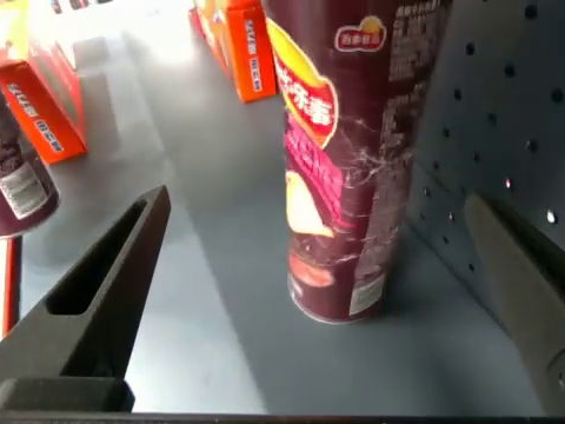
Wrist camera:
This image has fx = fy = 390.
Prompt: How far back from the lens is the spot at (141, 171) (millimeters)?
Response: about 393 millimeters

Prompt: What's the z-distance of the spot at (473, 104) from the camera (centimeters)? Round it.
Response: about 21 centimeters

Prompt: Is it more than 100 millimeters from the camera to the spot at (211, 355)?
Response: yes

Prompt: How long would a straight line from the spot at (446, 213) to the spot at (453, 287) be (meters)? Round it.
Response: about 0.06 meters

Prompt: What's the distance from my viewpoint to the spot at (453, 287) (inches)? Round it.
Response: about 11 inches

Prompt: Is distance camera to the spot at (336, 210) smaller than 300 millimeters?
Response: yes

